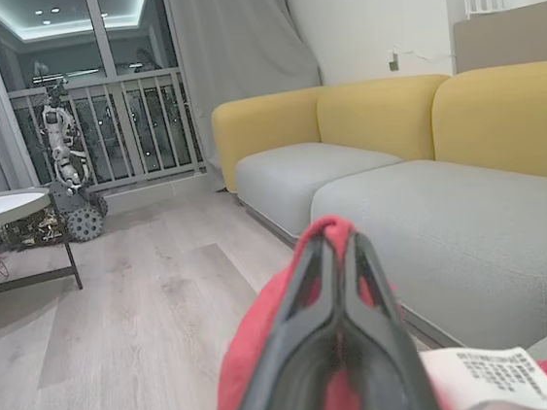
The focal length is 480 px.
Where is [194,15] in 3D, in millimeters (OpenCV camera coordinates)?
(-591, -1444, 3670)

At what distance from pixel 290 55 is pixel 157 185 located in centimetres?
143.8

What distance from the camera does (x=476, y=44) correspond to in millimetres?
1968

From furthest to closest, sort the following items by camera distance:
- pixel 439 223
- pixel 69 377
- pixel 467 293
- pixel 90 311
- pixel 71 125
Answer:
pixel 71 125 → pixel 90 311 → pixel 69 377 → pixel 439 223 → pixel 467 293

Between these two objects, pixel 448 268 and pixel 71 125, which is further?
pixel 71 125

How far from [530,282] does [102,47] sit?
3714mm

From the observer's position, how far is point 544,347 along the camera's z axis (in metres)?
0.626

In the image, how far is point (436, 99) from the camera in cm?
192.6

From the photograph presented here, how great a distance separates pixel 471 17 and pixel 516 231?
1383 millimetres

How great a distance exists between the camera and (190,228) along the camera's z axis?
290.3cm

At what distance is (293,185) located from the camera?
6.667ft

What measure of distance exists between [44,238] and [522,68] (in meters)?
2.899

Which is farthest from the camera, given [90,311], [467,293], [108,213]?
[108,213]

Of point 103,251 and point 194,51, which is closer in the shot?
point 103,251

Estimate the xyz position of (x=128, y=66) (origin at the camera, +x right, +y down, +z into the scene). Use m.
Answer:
(-1.122, -1.093, 3.893)

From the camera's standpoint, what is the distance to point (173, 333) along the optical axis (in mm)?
1696

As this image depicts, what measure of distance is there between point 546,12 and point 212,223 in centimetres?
204.9

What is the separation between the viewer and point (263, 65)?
3.745m

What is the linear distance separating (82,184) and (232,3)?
1.737 m

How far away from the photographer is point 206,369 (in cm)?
143.0

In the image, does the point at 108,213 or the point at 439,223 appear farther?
the point at 108,213

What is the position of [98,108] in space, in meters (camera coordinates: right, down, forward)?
(-1.320, -0.746, 3.840)

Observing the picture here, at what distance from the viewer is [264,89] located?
376.2 centimetres
